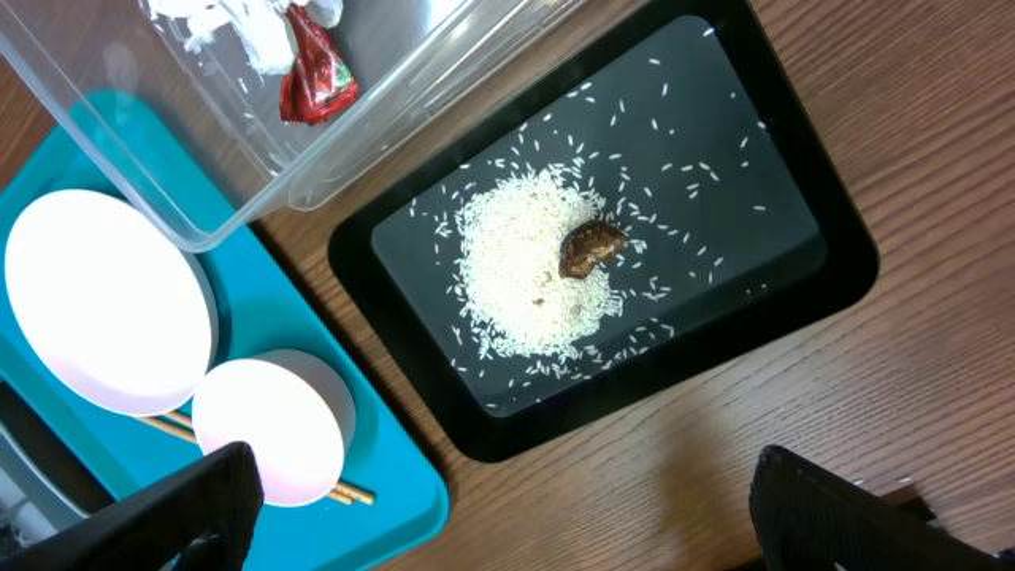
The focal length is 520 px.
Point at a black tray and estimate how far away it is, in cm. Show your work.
Position in the image: (769, 219)
Edges: (386, 343), (808, 123)
Span in pixels = sqrt((808 - 386)^2 + (343 - 123)^2) = 476 px
Real span: about 28.0 cm
Distance from the camera = focal length * real span / span in pixels = 520 * 28.0 / 476 = 30.6 cm
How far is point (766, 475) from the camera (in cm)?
9.0
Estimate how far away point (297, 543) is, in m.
0.461
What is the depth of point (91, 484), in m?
0.474
